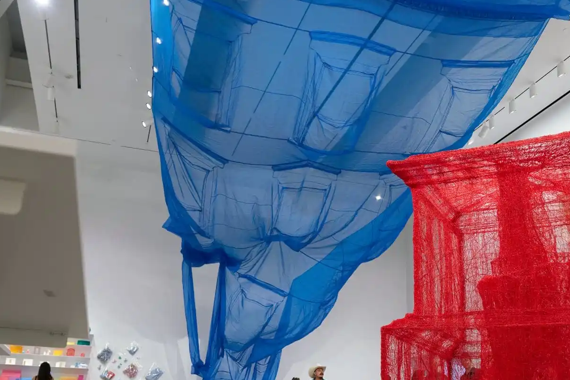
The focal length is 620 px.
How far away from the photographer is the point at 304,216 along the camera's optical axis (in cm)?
541

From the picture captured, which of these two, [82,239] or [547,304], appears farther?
[547,304]

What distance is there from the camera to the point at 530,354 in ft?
10.5

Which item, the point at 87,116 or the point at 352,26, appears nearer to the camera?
the point at 352,26

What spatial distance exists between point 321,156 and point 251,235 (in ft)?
3.13

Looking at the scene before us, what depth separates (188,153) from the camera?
5176 mm

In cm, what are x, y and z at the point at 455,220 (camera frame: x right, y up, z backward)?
(106, -19, -381)

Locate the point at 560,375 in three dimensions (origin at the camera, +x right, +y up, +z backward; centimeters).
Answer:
(141, -95, -309)

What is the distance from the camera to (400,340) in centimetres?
350

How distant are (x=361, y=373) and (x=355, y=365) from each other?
20 centimetres

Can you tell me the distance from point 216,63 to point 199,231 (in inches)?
59.3

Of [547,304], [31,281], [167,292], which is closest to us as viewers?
[31,281]

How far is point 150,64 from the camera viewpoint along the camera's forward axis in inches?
338

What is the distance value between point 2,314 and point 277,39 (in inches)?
141

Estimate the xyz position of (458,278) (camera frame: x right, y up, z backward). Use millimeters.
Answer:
(1027, -526, -3622)

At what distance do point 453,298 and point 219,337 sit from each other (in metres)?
3.73

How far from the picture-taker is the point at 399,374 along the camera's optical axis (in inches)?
136

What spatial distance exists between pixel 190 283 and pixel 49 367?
1.83m

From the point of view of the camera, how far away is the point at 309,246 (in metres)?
5.63

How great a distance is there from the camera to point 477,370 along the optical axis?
337 centimetres

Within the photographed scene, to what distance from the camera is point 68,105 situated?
988cm

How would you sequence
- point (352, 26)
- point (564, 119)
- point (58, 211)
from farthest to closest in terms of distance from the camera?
point (564, 119) → point (352, 26) → point (58, 211)
